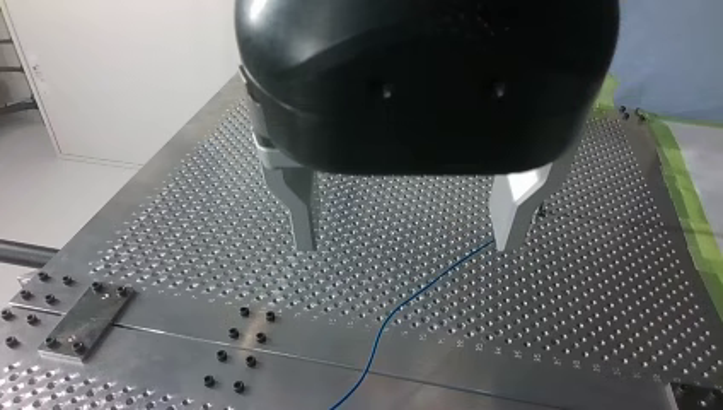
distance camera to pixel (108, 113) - 73.5 in
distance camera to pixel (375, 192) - 30.2 in
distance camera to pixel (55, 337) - 20.7 in
